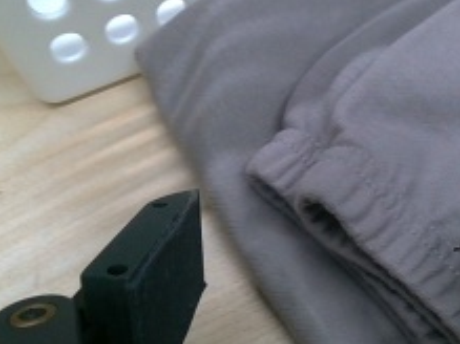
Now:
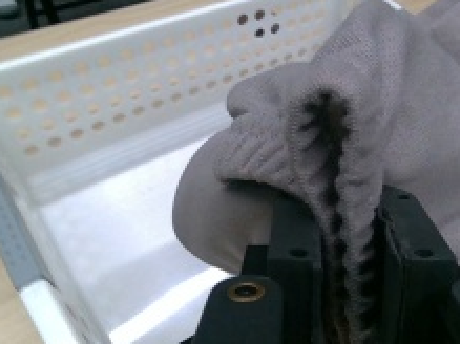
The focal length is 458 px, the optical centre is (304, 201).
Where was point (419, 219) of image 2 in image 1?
on the gripper
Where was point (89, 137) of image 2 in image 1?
out of view
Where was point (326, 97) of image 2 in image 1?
moved
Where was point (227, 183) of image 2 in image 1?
moved
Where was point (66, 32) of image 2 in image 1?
out of view
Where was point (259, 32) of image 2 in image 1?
out of view
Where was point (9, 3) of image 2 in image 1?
out of view
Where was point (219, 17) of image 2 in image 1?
out of view
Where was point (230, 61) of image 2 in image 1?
out of view
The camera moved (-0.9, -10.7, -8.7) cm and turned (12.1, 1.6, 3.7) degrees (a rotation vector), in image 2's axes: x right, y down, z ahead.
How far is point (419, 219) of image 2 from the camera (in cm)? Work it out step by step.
Match in image 1: it moves with the camera, so can't triangulate
Depth ≈ 9.0 cm
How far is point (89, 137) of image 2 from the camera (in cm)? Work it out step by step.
Match in image 1: out of view, so can't triangulate
Depth ≈ 31.1 cm
